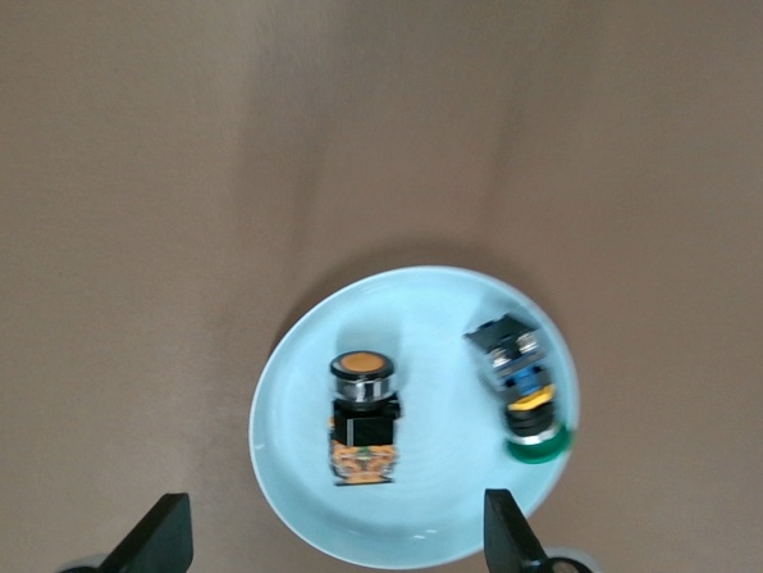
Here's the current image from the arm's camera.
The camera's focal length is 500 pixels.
In end-effector coordinates, the vertical delta from the gripper's pointing axis to the light blue plate at (411, 314) is 51 mm up.
Relative to the gripper, the light blue plate at (411, 314) is on the right.
The axial distance from the jaws to the light blue plate at (411, 314) is 117 mm.
